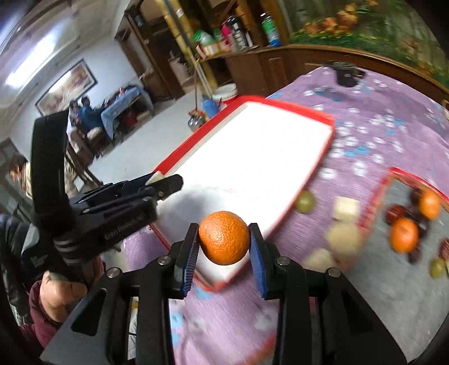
The real-world width of the orange at pixel column 223, row 232 is close to 3 centimeters.
In camera coordinates, the green fruit at pixel column 306, row 202 has a depth of 17 centimeters.
Seen from the camera, the orange at pixel column 223, row 232 lies at a depth of 11 centimeters.
